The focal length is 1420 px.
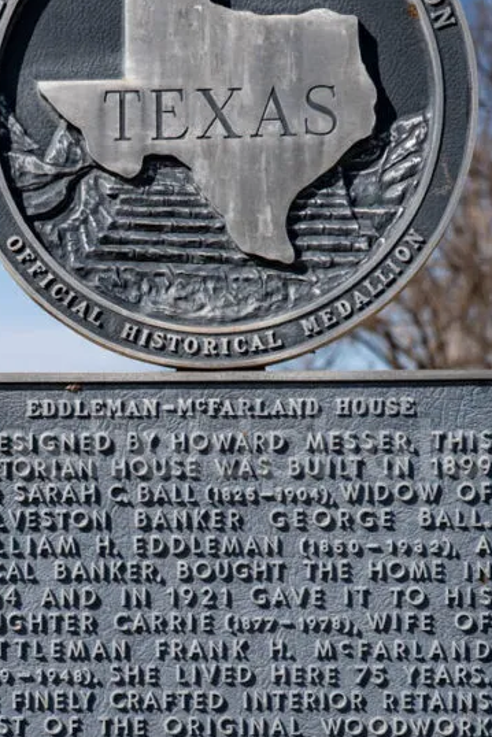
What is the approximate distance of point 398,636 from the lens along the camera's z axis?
130 inches

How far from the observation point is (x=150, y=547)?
3.33 m

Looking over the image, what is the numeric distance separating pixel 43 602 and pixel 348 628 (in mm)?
722

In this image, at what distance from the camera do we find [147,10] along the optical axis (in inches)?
133

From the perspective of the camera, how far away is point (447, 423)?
11.0ft

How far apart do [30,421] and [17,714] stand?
694mm

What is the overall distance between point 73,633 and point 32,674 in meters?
0.14

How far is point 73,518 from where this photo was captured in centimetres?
334

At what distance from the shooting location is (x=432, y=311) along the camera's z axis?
1602 centimetres

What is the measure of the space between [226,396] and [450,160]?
764mm

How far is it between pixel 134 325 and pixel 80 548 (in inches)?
21.4

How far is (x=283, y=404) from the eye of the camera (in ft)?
11.0

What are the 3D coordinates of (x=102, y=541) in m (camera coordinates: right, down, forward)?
(-0.34, 0.41, 3.34)

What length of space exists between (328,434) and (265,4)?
1025 mm

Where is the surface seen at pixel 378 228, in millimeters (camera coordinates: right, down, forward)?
(314, -331, 3393)

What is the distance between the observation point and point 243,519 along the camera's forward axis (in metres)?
3.34

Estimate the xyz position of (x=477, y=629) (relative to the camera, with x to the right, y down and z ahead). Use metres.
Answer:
(0.54, 0.61, 3.30)

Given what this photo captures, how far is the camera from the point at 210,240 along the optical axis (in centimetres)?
337
